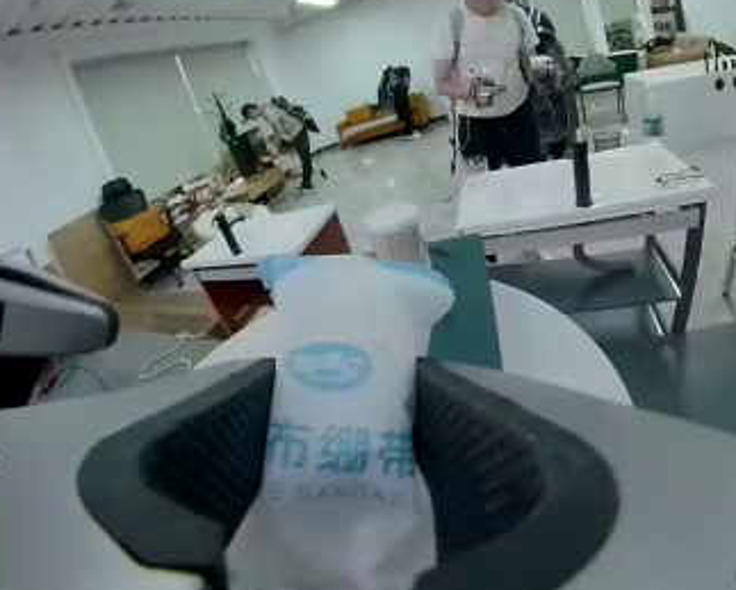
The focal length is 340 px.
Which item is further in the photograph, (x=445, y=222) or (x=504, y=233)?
(x=445, y=222)

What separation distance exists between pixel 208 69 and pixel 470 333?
19.092 ft

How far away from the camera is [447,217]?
290.3 centimetres

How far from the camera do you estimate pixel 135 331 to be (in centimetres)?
231.8

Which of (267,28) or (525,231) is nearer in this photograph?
(525,231)

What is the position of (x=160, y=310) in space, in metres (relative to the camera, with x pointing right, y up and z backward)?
(-1.630, -0.195, -2.559)

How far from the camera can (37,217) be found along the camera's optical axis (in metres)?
2.449

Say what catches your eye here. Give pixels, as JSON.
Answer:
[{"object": "white packet", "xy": [354, 356]}]

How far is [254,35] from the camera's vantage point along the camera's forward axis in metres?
4.799

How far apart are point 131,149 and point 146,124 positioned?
1.466 feet

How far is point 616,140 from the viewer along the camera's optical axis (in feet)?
7.963

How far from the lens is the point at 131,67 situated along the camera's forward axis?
315.8 cm

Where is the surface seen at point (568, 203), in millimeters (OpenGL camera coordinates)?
(565, 228, -881)

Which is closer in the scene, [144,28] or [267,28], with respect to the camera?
[144,28]

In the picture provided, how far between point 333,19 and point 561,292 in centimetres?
592.4

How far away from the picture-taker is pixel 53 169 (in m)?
2.523

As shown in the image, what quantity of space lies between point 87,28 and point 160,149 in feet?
5.809

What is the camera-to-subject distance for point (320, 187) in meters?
4.626
